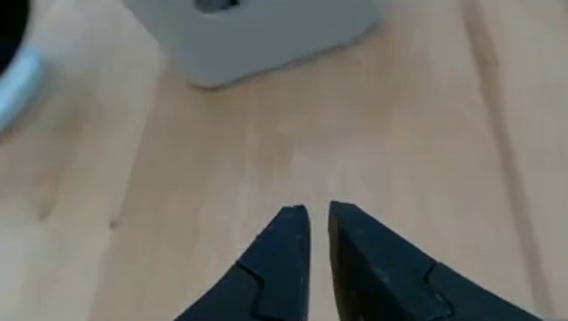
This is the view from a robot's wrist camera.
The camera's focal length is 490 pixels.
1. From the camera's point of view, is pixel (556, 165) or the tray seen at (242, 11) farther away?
the tray seen at (242, 11)
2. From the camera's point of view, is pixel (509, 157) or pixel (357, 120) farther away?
pixel (357, 120)
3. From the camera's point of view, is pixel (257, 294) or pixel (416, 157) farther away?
pixel (416, 157)
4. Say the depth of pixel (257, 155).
25.1cm
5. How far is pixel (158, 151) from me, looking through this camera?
27.5cm
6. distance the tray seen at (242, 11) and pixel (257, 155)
7.4cm
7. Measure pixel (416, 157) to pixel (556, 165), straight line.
5.5cm
